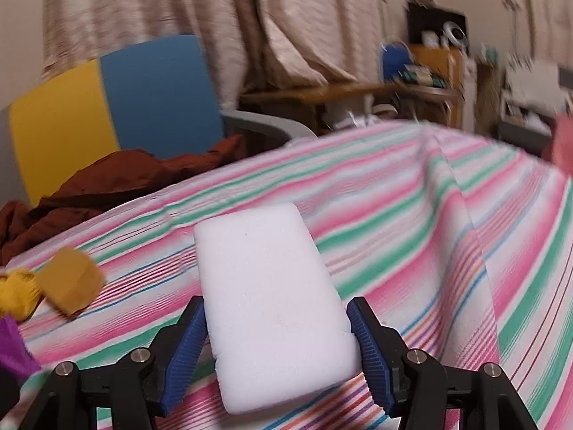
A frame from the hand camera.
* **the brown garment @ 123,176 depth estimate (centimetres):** 45
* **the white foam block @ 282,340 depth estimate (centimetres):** 10
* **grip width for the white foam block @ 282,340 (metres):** 0.06
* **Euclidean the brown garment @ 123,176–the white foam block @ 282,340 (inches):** 19
